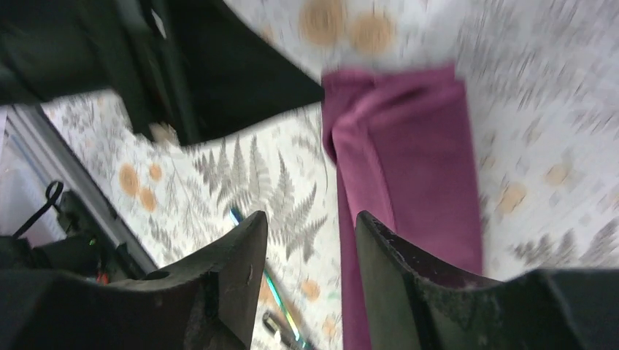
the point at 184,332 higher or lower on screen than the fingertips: lower
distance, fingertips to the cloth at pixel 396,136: 0.094 meters
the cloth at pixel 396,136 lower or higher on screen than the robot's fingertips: higher
